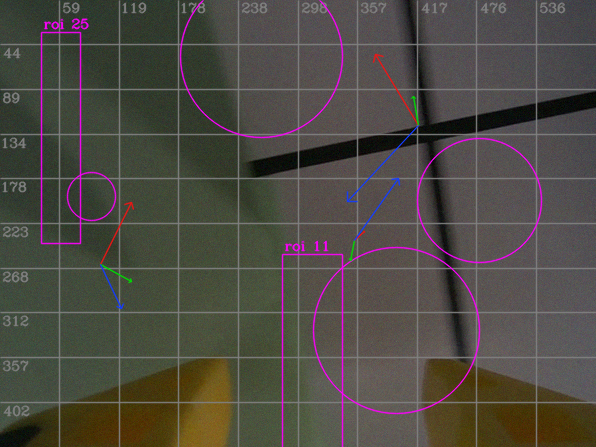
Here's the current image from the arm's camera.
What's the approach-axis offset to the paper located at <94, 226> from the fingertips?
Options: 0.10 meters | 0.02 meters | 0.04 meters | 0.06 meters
0.02 meters

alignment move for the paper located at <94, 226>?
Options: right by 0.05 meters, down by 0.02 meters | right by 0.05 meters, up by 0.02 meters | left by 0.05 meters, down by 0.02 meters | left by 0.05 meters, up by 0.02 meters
left by 0.05 meters, up by 0.02 meters

